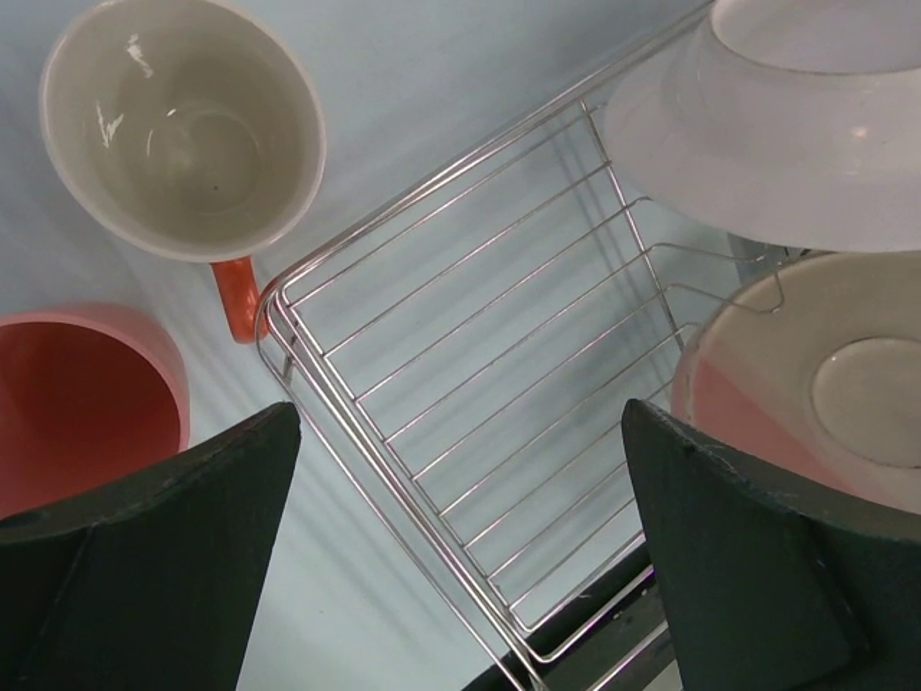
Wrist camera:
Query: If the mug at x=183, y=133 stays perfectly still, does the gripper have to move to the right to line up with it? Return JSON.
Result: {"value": false}
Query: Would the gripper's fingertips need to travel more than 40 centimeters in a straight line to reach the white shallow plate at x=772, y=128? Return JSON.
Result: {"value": false}
